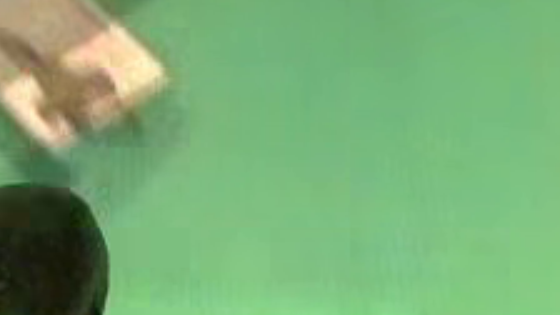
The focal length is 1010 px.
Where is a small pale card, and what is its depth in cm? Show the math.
Position in the image: (58, 53)
Endpoints: (0, 104), (99, 5)
Size in pixels = √((99 − 0)² + (104 − 5)²) = 140 px
Real size ≈ 5.2 cm
Depth = focal length × real size ÷ size in pixels = 1010 × 5.2 ÷ 140 = 37.5 cm
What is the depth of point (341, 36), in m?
0.355
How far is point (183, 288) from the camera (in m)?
0.300
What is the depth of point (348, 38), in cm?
35.4
